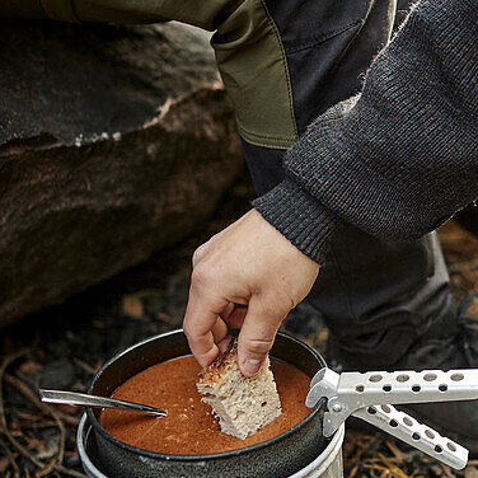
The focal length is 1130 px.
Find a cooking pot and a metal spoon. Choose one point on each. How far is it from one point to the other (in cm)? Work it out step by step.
Cooking pot: pixel (281, 445), depth ≈ 85.4 cm
Metal spoon: pixel (97, 402), depth ≈ 88.7 cm
Difference across the image ≈ 15.2 cm
Depth difference = 88.7 - 85.4 = 3.3 cm
Total distance = √(difference across the image² + depth difference²) = √(15.2² + 3.3²) = 15.6 cm
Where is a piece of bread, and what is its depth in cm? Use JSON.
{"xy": [239, 396], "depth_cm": 88.0}
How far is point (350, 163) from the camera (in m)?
0.823
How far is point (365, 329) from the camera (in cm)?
106.4
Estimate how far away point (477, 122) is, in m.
0.824
